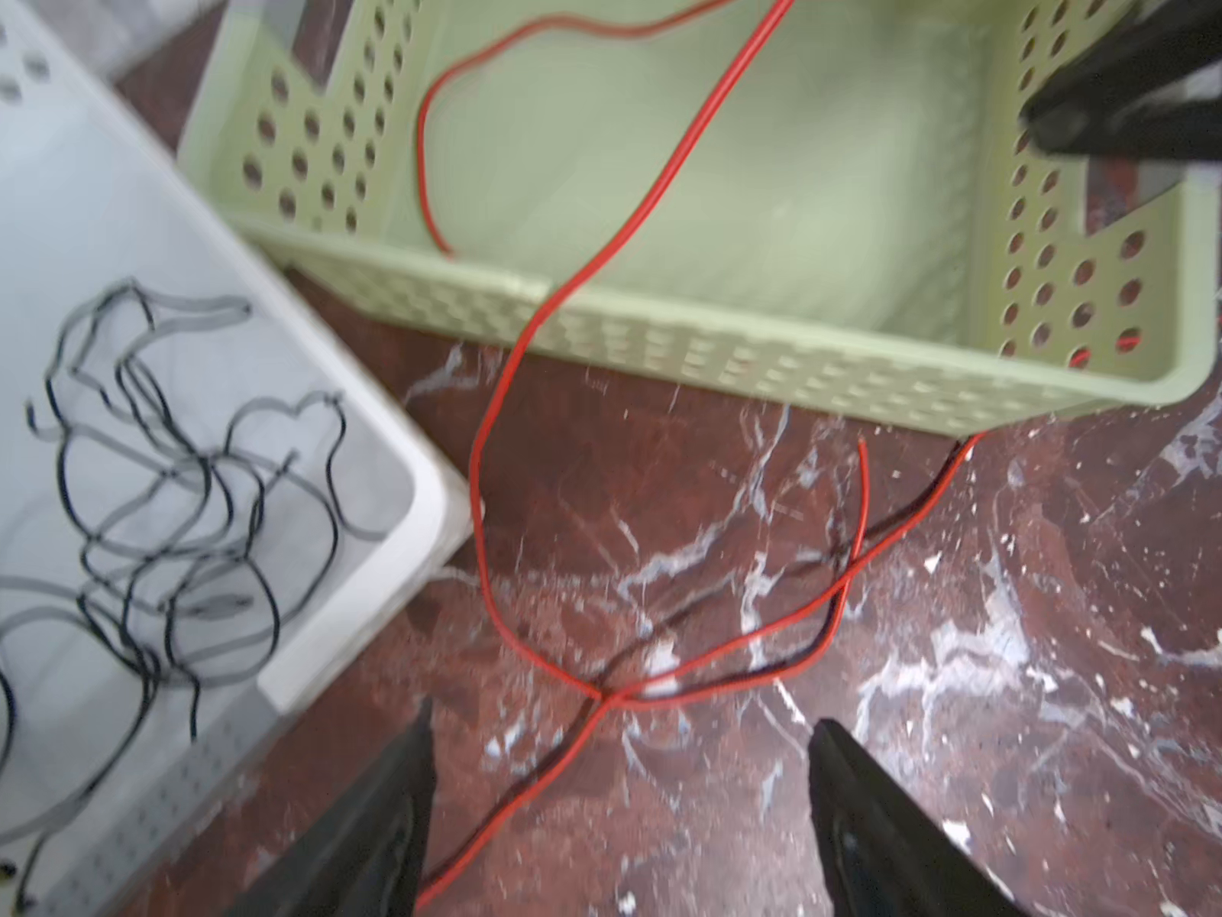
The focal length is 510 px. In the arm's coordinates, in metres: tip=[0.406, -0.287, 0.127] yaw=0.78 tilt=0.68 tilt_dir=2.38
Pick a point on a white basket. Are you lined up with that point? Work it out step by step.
White basket: at (42, 202)
Going straight down, the gripper lands at: (623, 657)
Offset right in the picture ≈ -0.260 m
Offset up in the picture ≈ 0.185 m
Picture right, in the arm's axes = (cos(yaw), sin(yaw)) = (cos(0.78), sin(0.78)) = (0.711, 0.703)
Picture up, in the arm's axes = (-sin(yaw), cos(yaw)) = (-0.703, 0.711)
Move = offset right × picture right + offset up × picture up = -0.260 × (0.711, 0.703) + 0.185 × (-0.703, 0.711) = (-0.315, -0.051) m
New position = tip + move = (0.406, -0.287) + (-0.315, -0.051) = (0.091, -0.338) m
Distance to move = √((-0.315)² + (-0.051)²) = 0.319 m
Lined up (within 0.02 m)? 0.319 ≥ 0.02, so no
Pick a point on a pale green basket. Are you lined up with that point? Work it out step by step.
Pale green basket: at (811, 281)
Going straight down, the gripper lands at: (623, 657)
Offset right in the picture ≈ 0.085 m
Offset up in the picture ≈ 0.148 m
Picture right, in the arm's axes = (cos(yaw), sin(yaw)) = (cos(0.78), sin(0.78)) = (0.711, 0.703)
Picture up, in the arm's axes = (-sin(yaw), cos(yaw)) = (-0.703, 0.711)
Move = offset right × picture right + offset up × picture up = 0.085 × (0.711, 0.703) + 0.148 × (-0.703, 0.711) = (-0.044, 0.165) m
New position = tip + move = (0.406, -0.287) + (-0.044, 0.165) = (0.362, -0.122) m
Distance to move = √((-0.044)² + 0.165²) = 0.171 m
Lined up (within 0.02 m)? 0.171 ≥ 0.02, so no
